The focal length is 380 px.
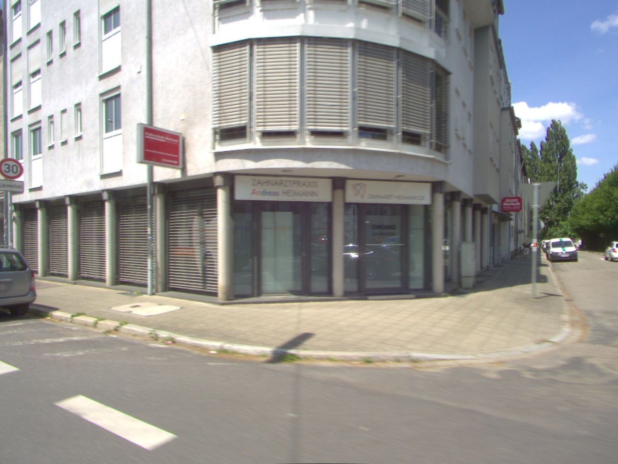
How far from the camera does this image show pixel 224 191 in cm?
839

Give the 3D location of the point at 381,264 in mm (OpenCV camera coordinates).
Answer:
(1845, 785, 9504)

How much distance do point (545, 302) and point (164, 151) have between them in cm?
962

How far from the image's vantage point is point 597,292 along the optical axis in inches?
450

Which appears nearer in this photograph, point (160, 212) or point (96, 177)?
point (160, 212)

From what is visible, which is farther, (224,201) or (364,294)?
(364,294)

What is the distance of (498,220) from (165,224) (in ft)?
58.6

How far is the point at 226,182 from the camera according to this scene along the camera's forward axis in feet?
27.3

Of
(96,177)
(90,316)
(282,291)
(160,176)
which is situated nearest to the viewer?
(90,316)

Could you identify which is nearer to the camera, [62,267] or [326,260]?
[326,260]

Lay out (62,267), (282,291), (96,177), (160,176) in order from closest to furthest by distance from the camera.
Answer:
(282,291) < (160,176) < (96,177) < (62,267)

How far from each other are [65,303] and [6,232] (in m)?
11.0

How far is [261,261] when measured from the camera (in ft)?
29.2

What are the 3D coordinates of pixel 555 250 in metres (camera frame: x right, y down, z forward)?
(19.01, 1.35, 28.54)

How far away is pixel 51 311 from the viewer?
8.31 metres

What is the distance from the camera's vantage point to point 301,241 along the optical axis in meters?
9.14

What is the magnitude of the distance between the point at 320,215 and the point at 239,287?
118 inches

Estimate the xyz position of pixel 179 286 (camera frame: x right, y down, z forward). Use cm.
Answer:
(-327, 133, 969)

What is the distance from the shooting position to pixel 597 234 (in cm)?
6535

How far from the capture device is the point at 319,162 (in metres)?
7.83

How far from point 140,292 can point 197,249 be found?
2117mm

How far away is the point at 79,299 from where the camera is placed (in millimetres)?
9275

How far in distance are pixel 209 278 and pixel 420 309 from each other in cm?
482
